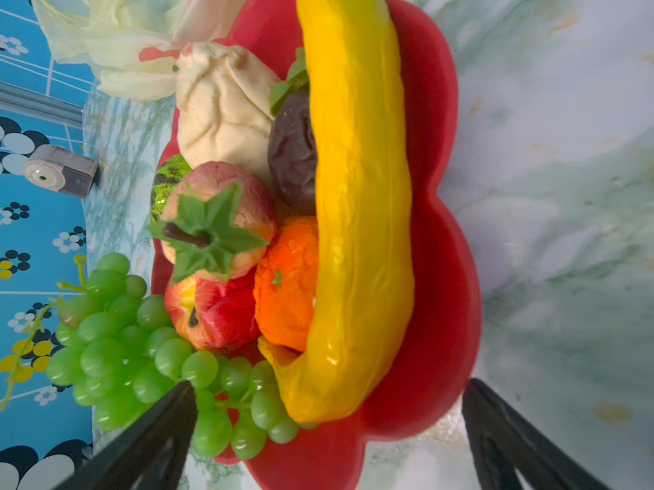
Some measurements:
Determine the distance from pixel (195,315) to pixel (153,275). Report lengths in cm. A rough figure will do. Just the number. 10
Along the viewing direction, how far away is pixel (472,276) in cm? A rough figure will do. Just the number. 8
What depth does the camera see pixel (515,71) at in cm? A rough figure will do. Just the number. 12
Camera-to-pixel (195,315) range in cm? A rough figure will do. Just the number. 15
